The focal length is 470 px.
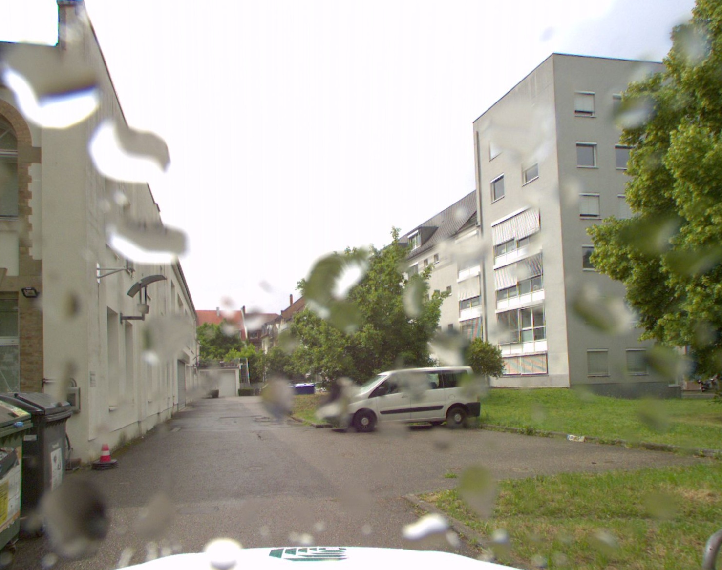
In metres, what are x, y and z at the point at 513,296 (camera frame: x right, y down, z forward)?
(9.93, 1.01, 33.60)

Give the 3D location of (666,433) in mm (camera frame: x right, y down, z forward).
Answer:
(6353, 3140, 10476)

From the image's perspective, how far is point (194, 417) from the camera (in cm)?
2111

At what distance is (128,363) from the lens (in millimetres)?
12637

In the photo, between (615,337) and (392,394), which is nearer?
(392,394)

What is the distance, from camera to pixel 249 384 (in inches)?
2890

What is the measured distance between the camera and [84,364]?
8174 millimetres

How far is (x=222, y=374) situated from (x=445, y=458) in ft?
193

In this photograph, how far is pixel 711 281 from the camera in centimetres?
1314

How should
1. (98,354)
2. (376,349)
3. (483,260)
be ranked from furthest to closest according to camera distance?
(483,260), (376,349), (98,354)

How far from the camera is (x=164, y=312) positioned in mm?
20876

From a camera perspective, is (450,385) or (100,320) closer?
(100,320)

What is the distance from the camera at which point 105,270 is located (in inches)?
398

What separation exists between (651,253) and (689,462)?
986 cm

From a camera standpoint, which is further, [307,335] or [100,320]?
[307,335]

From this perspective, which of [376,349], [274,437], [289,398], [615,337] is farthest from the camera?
[615,337]

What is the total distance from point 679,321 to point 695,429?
3.41m

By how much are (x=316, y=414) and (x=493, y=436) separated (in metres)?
9.09

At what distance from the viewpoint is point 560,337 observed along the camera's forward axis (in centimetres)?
2948

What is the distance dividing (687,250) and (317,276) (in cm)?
1592

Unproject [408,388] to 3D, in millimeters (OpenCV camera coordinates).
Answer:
(1406, 3170, 14642)

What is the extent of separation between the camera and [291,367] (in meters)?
68.9

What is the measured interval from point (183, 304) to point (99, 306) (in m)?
25.9
